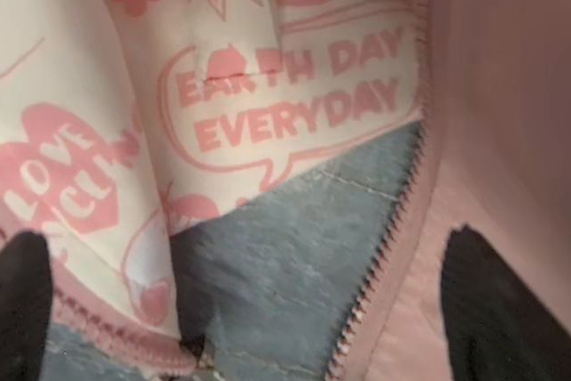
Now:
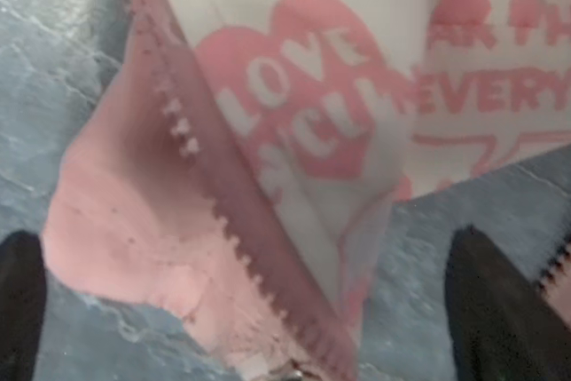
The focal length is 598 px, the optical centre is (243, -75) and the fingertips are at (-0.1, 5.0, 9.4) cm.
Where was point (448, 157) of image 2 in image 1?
[239, 180]
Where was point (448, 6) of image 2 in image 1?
[215, 65]
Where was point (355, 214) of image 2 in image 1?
[126, 250]
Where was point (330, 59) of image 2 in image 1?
[71, 147]
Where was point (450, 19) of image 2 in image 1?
[221, 75]
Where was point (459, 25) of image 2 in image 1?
[228, 78]
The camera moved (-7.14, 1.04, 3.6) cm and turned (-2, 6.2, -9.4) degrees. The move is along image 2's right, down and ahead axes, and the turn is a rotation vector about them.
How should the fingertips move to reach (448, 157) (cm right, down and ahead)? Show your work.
Same point in image 1: (239, 180)
Lens distortion: small
Without the rotation = (239, 180) rotated by (2, -6.2, 9.4) degrees = (135, 149)
Disparity in x = 135 - 448 = -313 px
Pixels from centre = 135 - 243 = -108 px
Depth = (focal length * move right - pixels from centre * move ahead) / disparity = (598 * (-7.14) - (-108) * 3.6) / (-313) = (-4269.72 - (-388.8)) / (-313) = -3880.92 / (-313) = 12.4 cm
Right of the camera ≈ 4.2 cm
Down from the camera ≈ 4.5 cm
Offset = (right, down, depth) - fingertips = (4.2, 4.5, 12.4) - (-0.1, 5.0, 9.4) = (4.3, -0.5, 3.0) cm
Between the fingers? no
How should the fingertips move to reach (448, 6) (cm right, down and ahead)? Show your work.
Same point in image 1: (215, 65)
Lens distortion: small
Without the rotation = (215, 65) rotated by (2, -6.2, 9.4) degrees = (129, 33)
Disparity in x = 129 - 448 = -319 px
Pixels from centre = 129 - 243 = -114 px
Depth = (focal length * move right - pixels from centre * move ahead) / disparity = (598 * (-7.14) - (-114) * 3.6) / (-319) = (-4269.72 - (-410.4)) / (-319) = -3859.32 / (-319) = 12.1 cm
Right of the camera = (x - centre x) * depth / focal length = (448 - 243) * 12.1 / 598 = 4.1 cm
Down from the camera = (y - centre y) * depth / focal length = (6 - (-75)) * 12.1 / 598 = 1.6 cm
Offset = (right, down, depth) - fingertips = (4.1, 1.6, 12.1) - (-0.1, 5.0, 9.4) = (4.2, -3.4, 2.7) cm
Between the fingers? no
